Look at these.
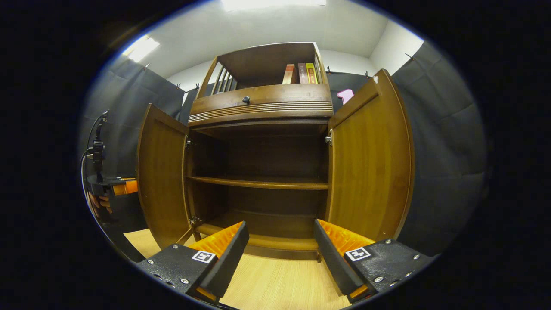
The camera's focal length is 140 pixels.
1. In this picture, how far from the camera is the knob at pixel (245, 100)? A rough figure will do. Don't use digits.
Forty-four centimetres
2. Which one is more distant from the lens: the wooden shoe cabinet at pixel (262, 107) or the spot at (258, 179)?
The spot at (258, 179)
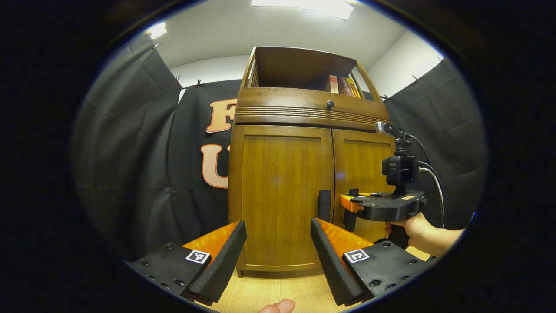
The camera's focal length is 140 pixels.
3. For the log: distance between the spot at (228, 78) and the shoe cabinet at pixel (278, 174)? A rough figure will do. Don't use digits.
One hundred forty centimetres
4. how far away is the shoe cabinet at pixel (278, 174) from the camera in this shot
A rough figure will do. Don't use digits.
Thirty-four centimetres
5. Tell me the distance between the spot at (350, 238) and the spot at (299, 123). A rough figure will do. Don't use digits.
Thirty-three centimetres
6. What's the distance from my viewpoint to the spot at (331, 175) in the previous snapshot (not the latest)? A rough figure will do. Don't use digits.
Thirty-seven centimetres
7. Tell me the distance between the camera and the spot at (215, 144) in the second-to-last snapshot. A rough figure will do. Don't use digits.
Seventy-one centimetres
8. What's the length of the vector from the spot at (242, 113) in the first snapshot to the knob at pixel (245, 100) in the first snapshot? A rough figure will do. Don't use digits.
Six centimetres
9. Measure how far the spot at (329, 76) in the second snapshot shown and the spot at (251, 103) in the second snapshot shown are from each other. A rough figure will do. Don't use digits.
Fifty-three centimetres
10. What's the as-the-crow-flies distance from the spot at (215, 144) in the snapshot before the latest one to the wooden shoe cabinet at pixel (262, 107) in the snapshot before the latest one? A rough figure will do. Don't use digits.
Forty-one centimetres
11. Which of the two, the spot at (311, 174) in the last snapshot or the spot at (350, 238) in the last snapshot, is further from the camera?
The spot at (311, 174) in the last snapshot
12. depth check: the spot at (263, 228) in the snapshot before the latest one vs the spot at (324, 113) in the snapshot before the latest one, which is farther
The spot at (263, 228) in the snapshot before the latest one
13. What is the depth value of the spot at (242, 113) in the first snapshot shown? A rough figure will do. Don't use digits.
Forty-six centimetres
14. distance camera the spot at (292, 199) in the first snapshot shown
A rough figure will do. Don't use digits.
Seventy-seven centimetres
